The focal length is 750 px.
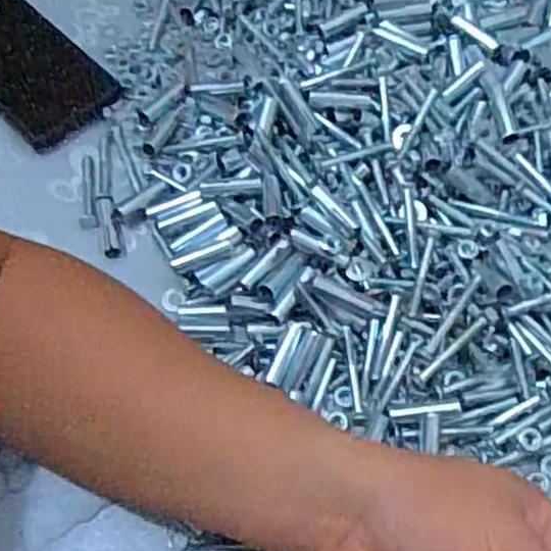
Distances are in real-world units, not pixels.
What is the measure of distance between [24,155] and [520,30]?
14.31 inches

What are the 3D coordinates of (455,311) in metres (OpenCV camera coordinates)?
(0.104, 0.021, 0.431)

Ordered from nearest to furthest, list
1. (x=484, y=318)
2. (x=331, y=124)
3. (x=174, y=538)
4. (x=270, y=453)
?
(x=270, y=453) → (x=174, y=538) → (x=484, y=318) → (x=331, y=124)

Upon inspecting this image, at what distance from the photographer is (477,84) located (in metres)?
0.49

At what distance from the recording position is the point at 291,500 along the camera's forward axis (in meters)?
0.30

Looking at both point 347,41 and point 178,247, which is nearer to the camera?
point 178,247

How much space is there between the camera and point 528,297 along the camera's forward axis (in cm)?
42.9

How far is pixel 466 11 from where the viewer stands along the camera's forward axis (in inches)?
20.89

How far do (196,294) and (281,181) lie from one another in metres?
0.09

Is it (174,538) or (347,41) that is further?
(347,41)

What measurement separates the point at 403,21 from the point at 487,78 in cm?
7.9

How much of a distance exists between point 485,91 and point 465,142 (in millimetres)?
38

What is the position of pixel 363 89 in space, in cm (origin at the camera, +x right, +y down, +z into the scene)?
(5.7, -12.0, 48.9)

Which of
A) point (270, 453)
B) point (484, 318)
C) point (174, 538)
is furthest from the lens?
point (484, 318)

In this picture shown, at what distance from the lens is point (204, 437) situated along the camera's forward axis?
315 millimetres

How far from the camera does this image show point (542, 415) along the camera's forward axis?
0.41m

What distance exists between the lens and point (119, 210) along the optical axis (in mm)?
474

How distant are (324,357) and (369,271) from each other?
2.41 inches

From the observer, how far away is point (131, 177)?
19.62 inches

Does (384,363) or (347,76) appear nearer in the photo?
(384,363)

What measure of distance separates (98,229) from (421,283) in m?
0.20

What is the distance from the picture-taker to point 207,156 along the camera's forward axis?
493 millimetres

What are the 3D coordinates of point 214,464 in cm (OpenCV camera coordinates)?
(-2.6, 8.1, 31.4)
